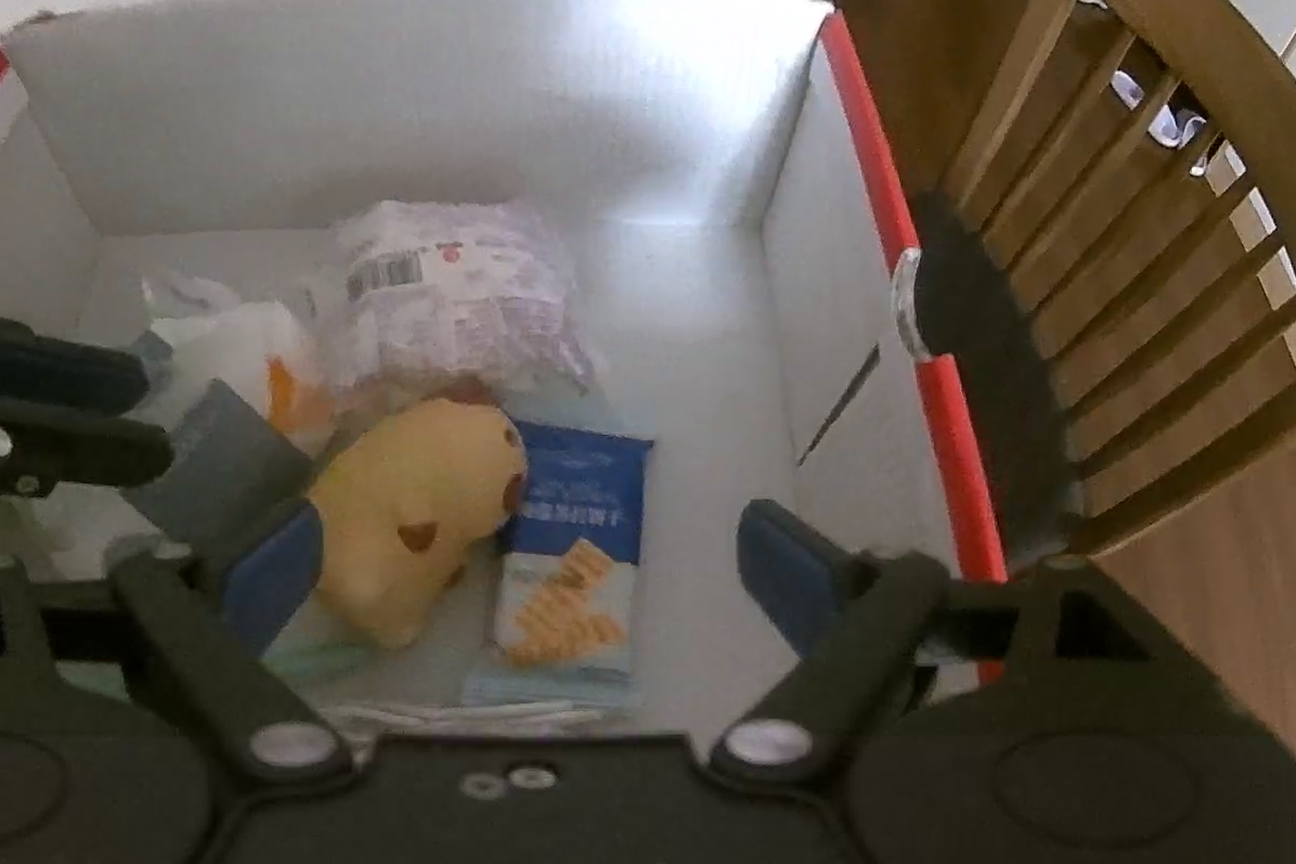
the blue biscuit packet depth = 23 cm
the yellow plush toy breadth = 4 cm
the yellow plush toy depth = 21 cm
